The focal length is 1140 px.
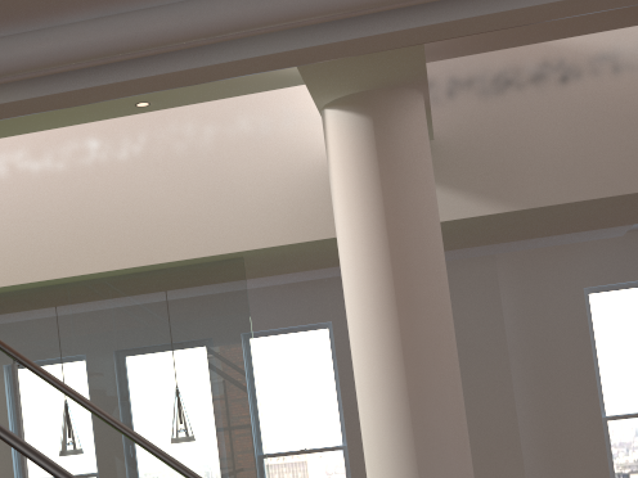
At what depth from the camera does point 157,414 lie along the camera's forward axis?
4.50m

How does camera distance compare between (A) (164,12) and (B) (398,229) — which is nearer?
(A) (164,12)

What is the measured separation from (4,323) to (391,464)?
197 cm

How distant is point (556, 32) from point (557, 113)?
0.64 meters

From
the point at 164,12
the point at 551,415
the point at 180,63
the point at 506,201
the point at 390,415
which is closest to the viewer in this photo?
the point at 164,12

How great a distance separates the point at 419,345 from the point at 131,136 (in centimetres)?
165

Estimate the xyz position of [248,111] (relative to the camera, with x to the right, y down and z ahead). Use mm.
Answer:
(-274, -493, 4469)

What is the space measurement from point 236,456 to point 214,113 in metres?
1.35

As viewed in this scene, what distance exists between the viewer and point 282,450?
9110 millimetres

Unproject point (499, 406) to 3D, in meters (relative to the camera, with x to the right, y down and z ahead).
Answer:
(1.36, 1.27, 8.72)

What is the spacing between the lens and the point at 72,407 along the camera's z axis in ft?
14.9

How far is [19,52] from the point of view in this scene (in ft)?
6.58

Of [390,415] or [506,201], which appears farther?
[506,201]

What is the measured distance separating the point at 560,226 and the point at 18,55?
3256 millimetres

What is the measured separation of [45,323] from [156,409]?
23.3 inches

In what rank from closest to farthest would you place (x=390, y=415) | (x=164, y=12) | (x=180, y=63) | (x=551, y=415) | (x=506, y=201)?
(x=164, y=12), (x=180, y=63), (x=390, y=415), (x=506, y=201), (x=551, y=415)

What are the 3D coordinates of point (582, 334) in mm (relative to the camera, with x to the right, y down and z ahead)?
(1984, 736, 8844)

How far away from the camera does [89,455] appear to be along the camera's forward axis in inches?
177

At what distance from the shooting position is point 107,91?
2199 millimetres

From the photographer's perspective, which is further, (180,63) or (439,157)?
(439,157)

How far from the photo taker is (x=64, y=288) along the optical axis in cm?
461

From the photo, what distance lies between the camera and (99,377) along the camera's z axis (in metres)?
4.55

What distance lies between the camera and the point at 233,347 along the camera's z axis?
4498 mm
